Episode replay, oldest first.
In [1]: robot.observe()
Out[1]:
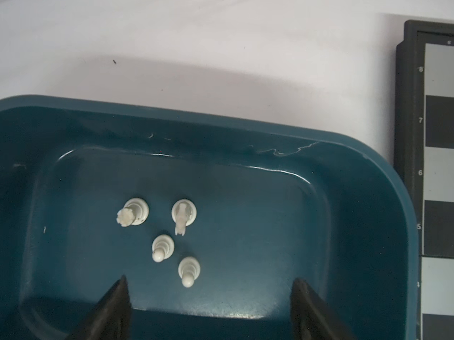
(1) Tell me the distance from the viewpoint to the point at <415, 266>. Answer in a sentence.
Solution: The photo places the point at <415, 266> at a depth of 5.2 in.
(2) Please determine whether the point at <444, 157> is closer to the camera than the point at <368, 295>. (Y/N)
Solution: N.
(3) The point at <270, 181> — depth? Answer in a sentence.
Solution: The point at <270, 181> sits 7.4 in from the camera.
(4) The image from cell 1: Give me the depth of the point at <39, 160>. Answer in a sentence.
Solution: The camera is separated from the point at <39, 160> by 6.4 in.
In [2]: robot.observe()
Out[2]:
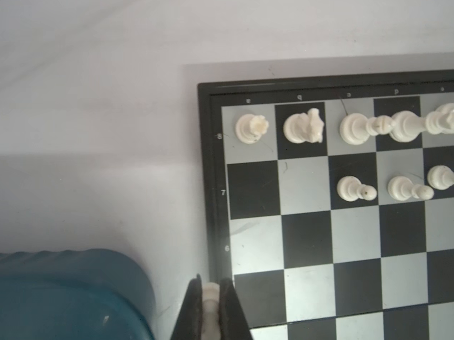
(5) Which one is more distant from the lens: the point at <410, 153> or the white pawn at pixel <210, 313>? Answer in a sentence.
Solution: Looking at the point at <410, 153> and the white pawn at pixel <210, 313>, the one further back is the point at <410, 153>.
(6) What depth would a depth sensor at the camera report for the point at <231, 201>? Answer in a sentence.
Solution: The depth at the point at <231, 201> is 6.4 in.
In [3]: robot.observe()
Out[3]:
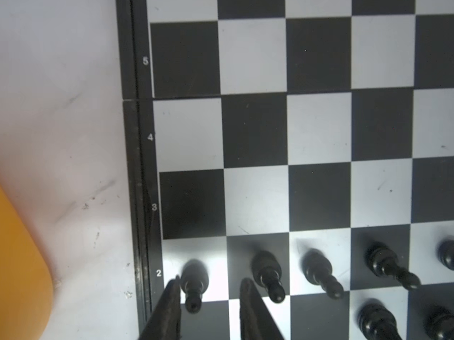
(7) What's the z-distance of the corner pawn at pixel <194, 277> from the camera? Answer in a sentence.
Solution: The depth at the corner pawn at pixel <194, 277> is 5.2 in.
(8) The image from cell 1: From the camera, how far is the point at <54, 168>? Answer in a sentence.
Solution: The point at <54, 168> sits 6.7 in from the camera.
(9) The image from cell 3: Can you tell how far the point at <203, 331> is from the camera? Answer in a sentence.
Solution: From the lens, the point at <203, 331> is about 5.6 in away.
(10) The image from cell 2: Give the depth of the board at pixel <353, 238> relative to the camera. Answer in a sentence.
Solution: The depth of the board at pixel <353, 238> is 7.0 in.
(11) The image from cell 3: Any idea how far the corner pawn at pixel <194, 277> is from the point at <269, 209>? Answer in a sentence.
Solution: Going straight from the corner pawn at pixel <194, 277> to the point at <269, 209> covers 2.1 in.
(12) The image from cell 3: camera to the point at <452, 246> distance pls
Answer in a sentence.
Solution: By my estimate, the point at <452, 246> is 5.8 in from the camera.
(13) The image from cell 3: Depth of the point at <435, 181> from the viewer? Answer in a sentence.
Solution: In camera coordinates, the point at <435, 181> has a depth of 5.8 in.
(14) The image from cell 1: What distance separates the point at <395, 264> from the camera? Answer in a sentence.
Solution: By my estimate, the point at <395, 264> is 5.4 in from the camera.
